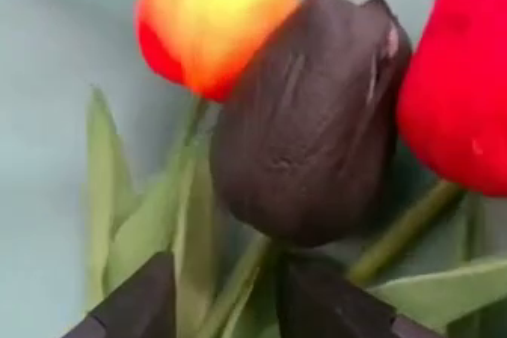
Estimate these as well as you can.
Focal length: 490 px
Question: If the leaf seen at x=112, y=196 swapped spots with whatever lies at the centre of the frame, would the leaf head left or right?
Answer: Right

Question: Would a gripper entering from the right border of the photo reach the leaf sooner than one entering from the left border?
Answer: No

